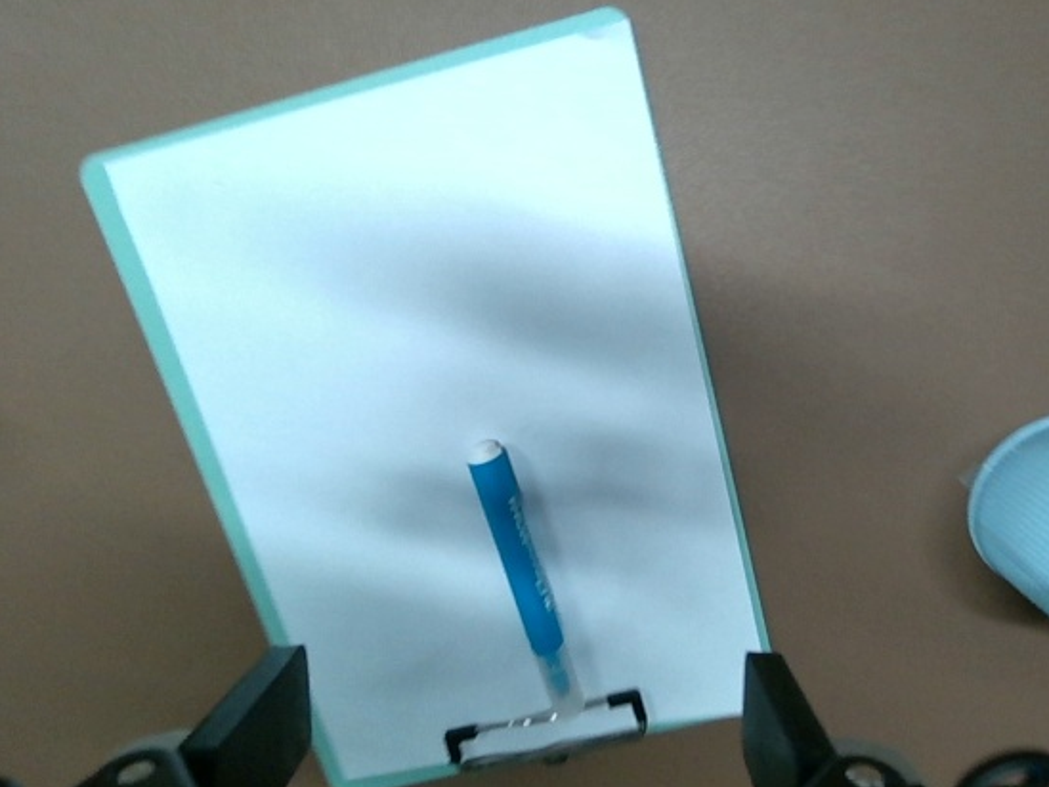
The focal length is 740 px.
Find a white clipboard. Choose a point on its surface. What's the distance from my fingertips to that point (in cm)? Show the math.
Where the fingertips would meet: pixel (532, 669), depth: about 16.4 cm
White clipboard: pixel (406, 321), depth: about 30.3 cm
Ahead = object depth - fingertip depth = 30.3 - 16.4 = 13.9 cm
Right of the fingertips: about -6.1 cm
Down from the fingertips: about -9.2 cm
Total distance = sqrt(ahead^2 + right^2 + down^2) = sqrt(13.9^2 + (-6.1)^2 + (-9.2)^2) = 17.7 cm
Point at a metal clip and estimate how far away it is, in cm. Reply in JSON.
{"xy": [549, 726], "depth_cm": 34.6}
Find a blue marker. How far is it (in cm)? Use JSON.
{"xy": [524, 579], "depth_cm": 31.5}
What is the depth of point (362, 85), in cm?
28.1
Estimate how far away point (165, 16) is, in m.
0.276
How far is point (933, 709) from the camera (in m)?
0.348
